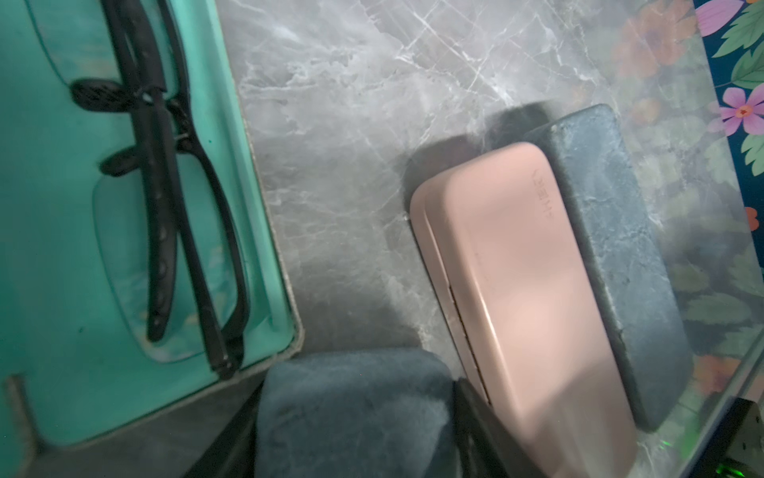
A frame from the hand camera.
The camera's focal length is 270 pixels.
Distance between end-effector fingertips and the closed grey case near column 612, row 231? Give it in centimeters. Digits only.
14.3
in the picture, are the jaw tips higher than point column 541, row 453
yes
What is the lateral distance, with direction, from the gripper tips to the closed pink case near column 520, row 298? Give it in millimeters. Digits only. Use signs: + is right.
63
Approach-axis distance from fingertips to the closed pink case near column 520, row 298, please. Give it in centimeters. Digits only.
2.7
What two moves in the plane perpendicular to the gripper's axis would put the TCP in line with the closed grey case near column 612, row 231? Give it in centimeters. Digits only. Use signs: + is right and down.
12.5, -2.9
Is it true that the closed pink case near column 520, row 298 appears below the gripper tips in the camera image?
no
